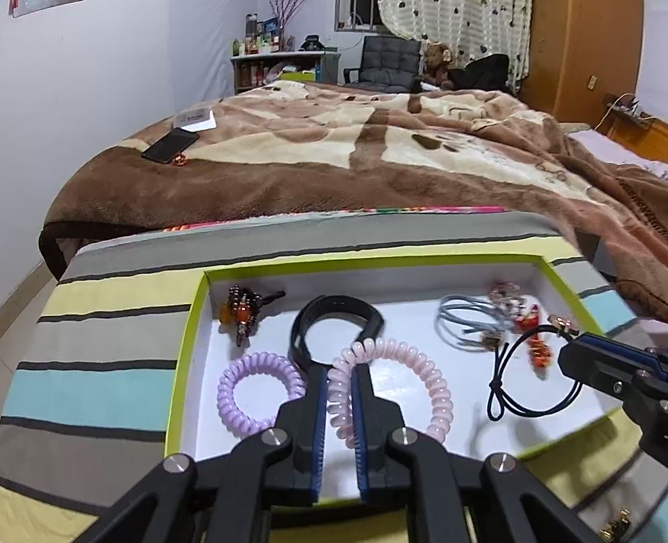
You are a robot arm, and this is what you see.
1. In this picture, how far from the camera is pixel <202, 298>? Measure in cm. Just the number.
19.9
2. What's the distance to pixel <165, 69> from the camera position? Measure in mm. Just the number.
1400
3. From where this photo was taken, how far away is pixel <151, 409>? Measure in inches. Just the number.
6.2
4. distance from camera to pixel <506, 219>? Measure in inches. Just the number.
13.5
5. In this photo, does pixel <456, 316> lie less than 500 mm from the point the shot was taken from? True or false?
true
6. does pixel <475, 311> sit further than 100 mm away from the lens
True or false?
true
